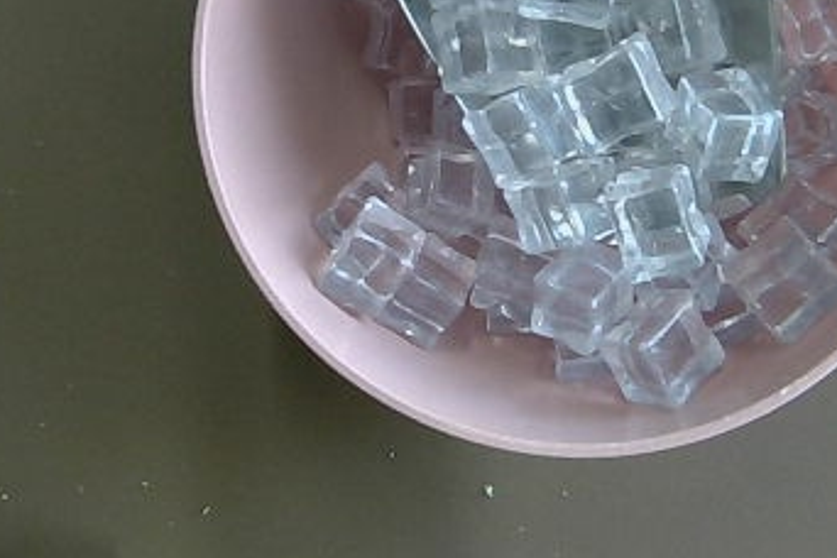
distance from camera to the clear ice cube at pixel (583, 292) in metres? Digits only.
0.303

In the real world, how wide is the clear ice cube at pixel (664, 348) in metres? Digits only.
0.030

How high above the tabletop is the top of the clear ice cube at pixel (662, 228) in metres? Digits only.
0.094

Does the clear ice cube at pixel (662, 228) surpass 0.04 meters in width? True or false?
False

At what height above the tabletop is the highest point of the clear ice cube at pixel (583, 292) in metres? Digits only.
0.083

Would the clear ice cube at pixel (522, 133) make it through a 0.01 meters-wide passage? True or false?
False

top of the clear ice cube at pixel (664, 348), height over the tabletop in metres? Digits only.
0.083

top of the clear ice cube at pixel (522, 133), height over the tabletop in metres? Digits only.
0.089

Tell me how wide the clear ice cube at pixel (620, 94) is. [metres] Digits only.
0.026

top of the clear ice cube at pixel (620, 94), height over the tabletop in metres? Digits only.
0.096

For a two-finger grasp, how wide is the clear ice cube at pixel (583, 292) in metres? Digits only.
0.025

